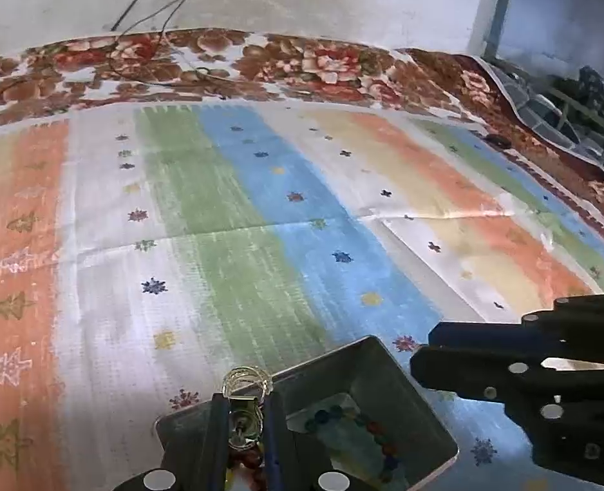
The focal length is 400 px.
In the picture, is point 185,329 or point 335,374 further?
point 185,329

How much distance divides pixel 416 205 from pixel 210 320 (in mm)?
359

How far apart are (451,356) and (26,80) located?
1.018 meters

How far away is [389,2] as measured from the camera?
117.0cm

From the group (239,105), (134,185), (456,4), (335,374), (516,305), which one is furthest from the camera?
(456,4)

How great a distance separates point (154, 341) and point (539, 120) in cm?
145.5

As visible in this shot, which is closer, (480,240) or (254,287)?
(254,287)

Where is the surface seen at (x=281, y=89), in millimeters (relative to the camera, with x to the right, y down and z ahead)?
(-38, -374, 898)

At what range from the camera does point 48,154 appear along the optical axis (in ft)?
1.645

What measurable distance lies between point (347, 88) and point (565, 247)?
26.61 inches

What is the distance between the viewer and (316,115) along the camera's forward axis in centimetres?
79.0

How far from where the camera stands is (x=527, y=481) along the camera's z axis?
0.231 m

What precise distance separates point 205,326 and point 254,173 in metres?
0.273

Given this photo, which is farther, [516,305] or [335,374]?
[516,305]

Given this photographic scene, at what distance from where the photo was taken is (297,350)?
0.311 m

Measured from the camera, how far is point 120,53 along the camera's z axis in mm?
900

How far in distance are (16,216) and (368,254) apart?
0.407 meters

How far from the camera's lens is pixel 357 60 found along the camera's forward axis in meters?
1.068

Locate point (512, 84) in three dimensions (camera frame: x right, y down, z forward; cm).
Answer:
(81.2, -63.8, 127.3)

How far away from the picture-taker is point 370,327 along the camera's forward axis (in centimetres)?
34.4

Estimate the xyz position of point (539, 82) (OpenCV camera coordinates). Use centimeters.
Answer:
(97.8, -69.5, 130.3)

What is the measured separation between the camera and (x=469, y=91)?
120.3 cm

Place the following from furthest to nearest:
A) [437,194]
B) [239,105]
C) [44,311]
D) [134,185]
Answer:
[239,105] > [437,194] > [134,185] > [44,311]
